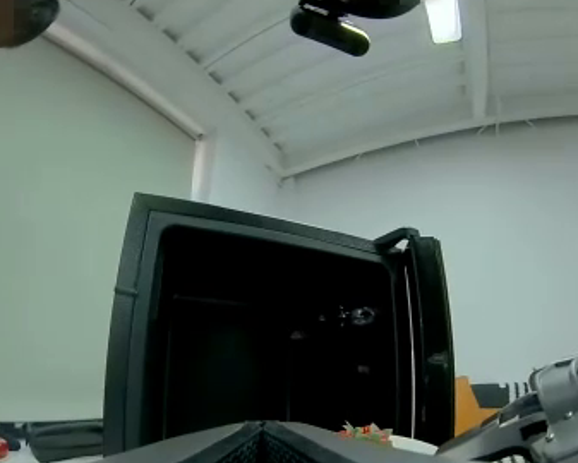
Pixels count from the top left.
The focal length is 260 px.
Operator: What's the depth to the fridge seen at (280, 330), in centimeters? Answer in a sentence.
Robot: The depth of the fridge seen at (280, 330) is 56.0 cm.
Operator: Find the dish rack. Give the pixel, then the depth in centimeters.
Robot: I can't find the dish rack in this picture.
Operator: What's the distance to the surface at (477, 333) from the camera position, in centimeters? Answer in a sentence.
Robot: From the viewpoint of this photo, the surface at (477, 333) is 154.1 cm away.
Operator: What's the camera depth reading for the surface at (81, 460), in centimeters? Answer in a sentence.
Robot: In camera coordinates, the surface at (81, 460) has a depth of 55.4 cm.
